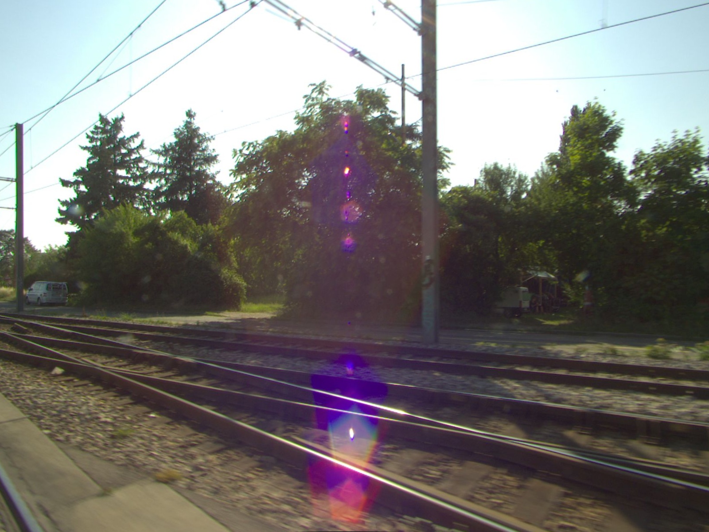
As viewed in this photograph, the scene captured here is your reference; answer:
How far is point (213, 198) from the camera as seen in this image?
160 feet

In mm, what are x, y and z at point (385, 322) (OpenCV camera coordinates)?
(1272, 2302, 18226)

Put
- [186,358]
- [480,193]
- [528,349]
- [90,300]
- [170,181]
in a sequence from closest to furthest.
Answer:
[186,358] < [528,349] < [480,193] < [90,300] < [170,181]

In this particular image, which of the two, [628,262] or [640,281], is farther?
[628,262]

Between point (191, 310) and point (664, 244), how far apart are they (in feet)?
74.4

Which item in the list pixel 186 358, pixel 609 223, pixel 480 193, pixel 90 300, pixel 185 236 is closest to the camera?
pixel 186 358

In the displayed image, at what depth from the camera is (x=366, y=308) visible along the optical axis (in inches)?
791

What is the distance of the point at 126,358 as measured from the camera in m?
9.53

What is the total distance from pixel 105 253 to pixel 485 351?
29.6 metres

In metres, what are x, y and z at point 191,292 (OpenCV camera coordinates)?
(-10.18, 1.62, 26.91)

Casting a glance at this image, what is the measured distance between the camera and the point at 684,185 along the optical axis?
566 inches

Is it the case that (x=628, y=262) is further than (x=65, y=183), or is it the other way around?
(x=65, y=183)

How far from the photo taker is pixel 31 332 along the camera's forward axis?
14579 mm

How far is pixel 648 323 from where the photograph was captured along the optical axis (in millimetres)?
15102

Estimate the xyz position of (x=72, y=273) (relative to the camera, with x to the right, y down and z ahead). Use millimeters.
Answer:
(-25711, 669, 39088)

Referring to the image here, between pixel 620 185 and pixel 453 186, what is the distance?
26.7 ft

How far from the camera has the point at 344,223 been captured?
18072mm

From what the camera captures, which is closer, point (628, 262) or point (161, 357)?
point (161, 357)

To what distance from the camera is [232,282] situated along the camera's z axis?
92.5 ft

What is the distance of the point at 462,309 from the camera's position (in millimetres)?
20226

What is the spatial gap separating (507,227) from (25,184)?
27.4 meters

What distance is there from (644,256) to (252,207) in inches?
592

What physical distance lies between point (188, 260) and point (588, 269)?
21.9 meters
